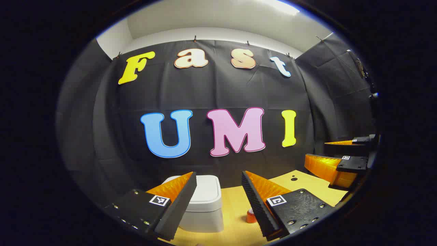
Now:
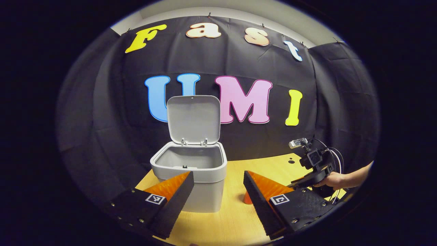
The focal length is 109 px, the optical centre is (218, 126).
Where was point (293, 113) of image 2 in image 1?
[289, 134]
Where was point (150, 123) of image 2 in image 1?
[149, 158]
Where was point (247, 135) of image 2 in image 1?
[245, 162]
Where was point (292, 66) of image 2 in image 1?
[282, 84]
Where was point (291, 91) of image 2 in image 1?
[283, 113]
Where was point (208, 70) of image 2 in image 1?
[199, 105]
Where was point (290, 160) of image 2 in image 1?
[292, 177]
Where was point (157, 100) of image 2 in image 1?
[155, 138]
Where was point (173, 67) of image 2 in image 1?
[166, 103]
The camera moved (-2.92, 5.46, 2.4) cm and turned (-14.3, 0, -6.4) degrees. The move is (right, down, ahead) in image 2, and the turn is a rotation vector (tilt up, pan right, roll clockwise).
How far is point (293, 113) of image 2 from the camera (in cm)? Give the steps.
In image 1: (289, 134)
Lens distortion: too large to triangulate
Depth ≈ 66.1 cm
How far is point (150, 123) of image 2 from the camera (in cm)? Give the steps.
In image 1: (149, 158)
Lens distortion: too large to triangulate
Depth ≈ 58.8 cm
